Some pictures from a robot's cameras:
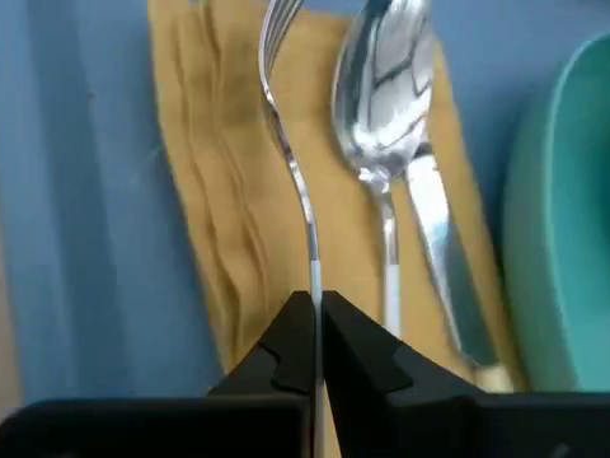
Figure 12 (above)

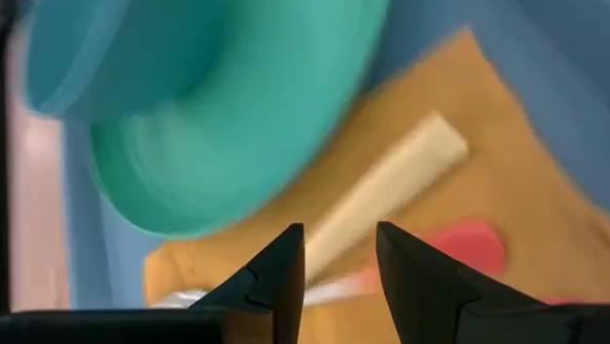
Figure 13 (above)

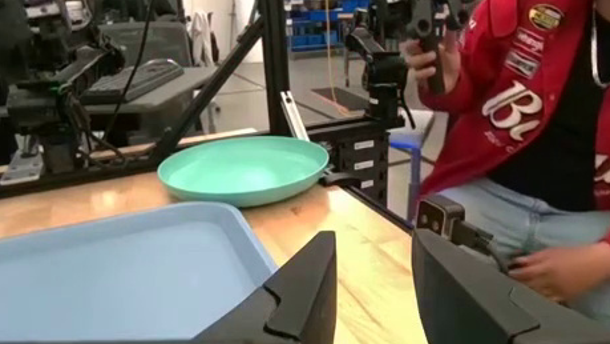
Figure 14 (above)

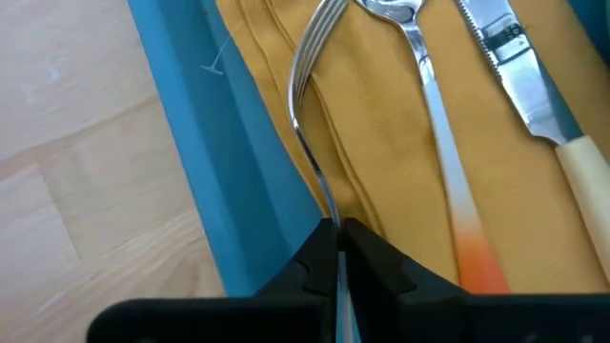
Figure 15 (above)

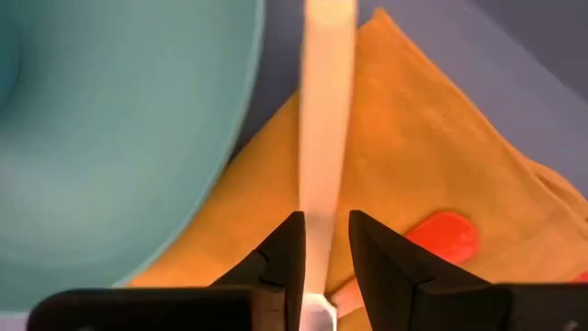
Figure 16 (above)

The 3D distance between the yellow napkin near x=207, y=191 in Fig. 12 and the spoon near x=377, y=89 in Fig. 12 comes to 0.063 m.
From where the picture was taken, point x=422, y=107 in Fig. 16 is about 0.112 m away.
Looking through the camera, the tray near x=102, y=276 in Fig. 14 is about 0.441 m away.
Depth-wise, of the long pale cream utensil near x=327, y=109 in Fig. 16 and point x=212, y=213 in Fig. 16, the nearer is the long pale cream utensil near x=327, y=109 in Fig. 16.
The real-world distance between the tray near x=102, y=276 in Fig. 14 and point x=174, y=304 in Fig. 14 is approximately 0.098 m.
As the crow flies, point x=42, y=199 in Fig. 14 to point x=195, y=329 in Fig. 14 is 0.423 m.
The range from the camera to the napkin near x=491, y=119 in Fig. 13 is 0.133 m.
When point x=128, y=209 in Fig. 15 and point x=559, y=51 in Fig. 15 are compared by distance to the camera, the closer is point x=559, y=51 in Fig. 15.
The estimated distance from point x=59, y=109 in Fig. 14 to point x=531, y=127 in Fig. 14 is 0.726 m.
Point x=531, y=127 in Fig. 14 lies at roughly 0.671 m from the camera.
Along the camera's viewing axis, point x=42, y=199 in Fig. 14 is 0.650 m out.
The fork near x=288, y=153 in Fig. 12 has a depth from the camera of 0.115 m.
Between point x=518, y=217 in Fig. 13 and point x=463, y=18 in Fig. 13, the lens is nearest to point x=518, y=217 in Fig. 13.
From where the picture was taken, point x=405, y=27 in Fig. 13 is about 0.163 m away.
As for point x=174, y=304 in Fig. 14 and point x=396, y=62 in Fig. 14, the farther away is point x=396, y=62 in Fig. 14.
